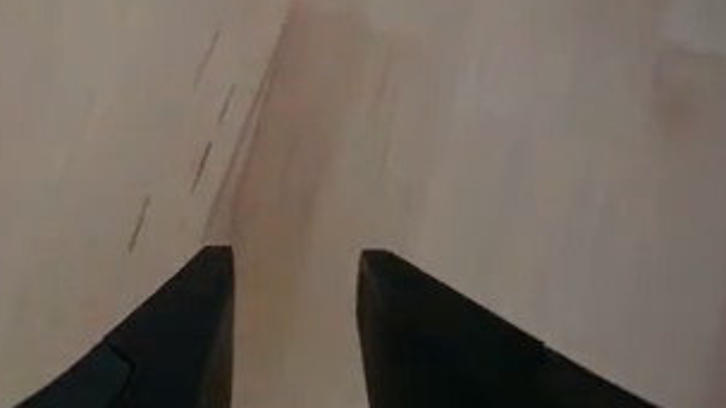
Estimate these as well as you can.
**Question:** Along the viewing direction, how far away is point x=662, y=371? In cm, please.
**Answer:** 20.8 centimeters

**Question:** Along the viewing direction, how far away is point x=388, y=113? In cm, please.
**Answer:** 20.0 centimeters

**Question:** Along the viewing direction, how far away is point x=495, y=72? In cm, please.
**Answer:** 20.5 centimeters

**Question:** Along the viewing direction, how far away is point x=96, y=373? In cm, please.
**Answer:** 6.7 centimeters

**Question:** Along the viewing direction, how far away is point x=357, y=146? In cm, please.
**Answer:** 19.9 centimeters

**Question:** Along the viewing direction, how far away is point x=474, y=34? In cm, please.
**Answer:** 20.5 centimeters

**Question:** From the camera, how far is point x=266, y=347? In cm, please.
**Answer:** 19.2 centimeters

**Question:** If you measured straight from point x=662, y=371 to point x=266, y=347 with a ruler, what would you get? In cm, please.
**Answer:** 9.9 centimeters

